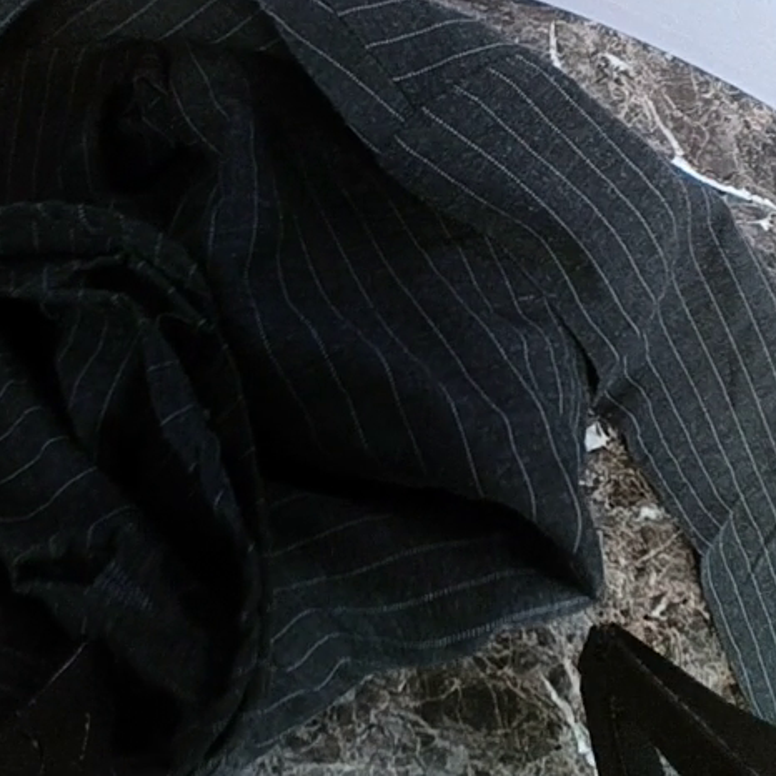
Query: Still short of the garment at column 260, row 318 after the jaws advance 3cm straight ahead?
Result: Yes.
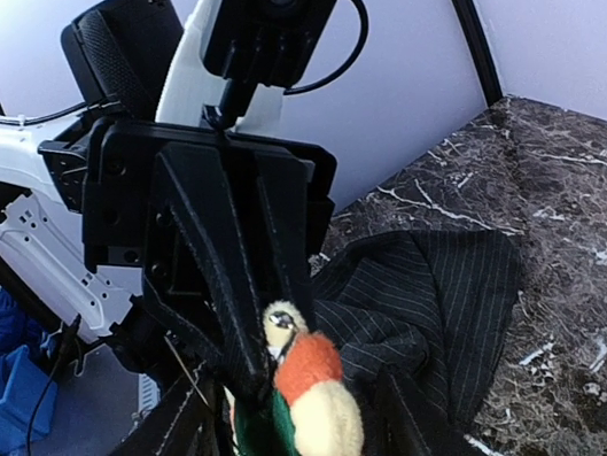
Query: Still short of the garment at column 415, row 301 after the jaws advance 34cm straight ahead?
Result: No.
